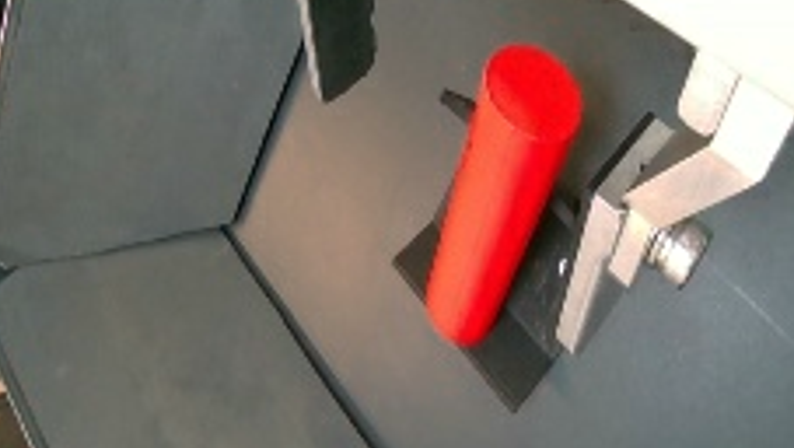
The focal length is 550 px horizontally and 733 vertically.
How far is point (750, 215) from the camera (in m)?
0.319
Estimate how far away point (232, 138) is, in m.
0.491
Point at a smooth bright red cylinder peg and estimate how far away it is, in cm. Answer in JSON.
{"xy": [529, 113], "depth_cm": 25.5}
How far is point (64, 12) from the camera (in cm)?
43.8
